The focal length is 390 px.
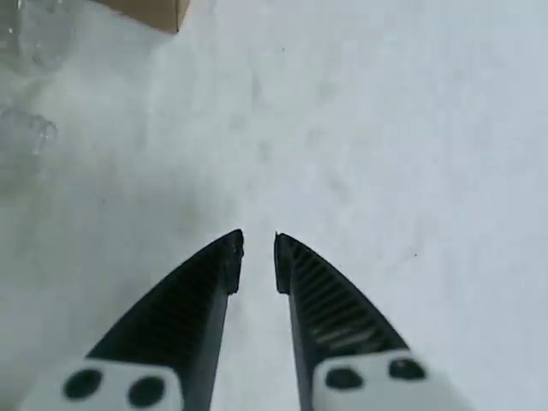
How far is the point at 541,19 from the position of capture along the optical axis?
221 mm

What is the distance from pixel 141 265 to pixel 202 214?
33mm

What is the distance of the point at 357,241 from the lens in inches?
7.13

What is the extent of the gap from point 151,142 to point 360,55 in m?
0.110

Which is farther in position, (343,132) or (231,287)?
(343,132)

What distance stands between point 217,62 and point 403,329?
15.0 cm

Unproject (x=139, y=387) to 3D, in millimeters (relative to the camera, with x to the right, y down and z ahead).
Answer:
(-24, 35, 74)

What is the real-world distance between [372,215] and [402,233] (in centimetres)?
1.7

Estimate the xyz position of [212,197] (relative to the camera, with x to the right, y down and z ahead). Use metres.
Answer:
(-0.025, -0.001, 0.170)

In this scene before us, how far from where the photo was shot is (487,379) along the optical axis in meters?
0.185

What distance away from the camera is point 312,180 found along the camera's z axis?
18.0 centimetres

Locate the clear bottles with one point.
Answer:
(26,128)

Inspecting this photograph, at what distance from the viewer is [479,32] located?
0.689 feet

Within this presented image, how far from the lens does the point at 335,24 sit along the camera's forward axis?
19.3 centimetres

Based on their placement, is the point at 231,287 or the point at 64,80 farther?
the point at 64,80

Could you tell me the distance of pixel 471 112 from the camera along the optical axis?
20.2cm

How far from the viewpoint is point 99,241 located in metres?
0.159
